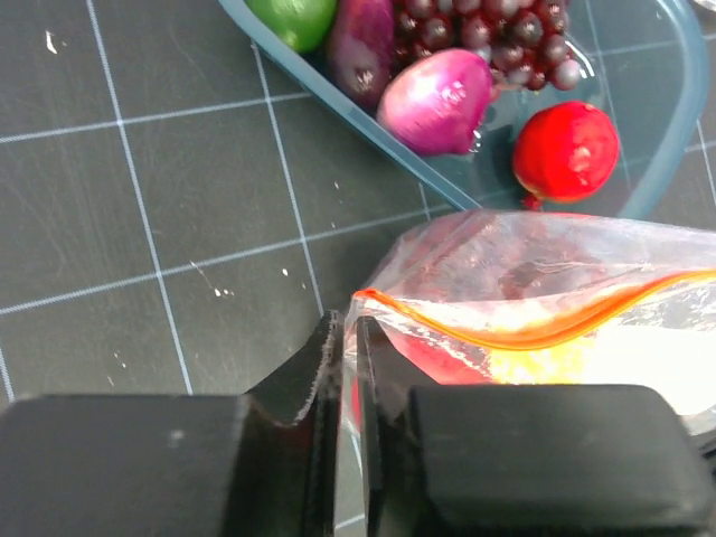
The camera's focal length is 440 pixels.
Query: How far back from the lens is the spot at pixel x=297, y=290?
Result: approximately 32.8 cm
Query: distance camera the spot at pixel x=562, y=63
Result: approximately 29.8 cm
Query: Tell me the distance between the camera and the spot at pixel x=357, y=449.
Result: approximately 33.4 cm
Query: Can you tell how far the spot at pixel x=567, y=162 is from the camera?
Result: approximately 31.4 cm
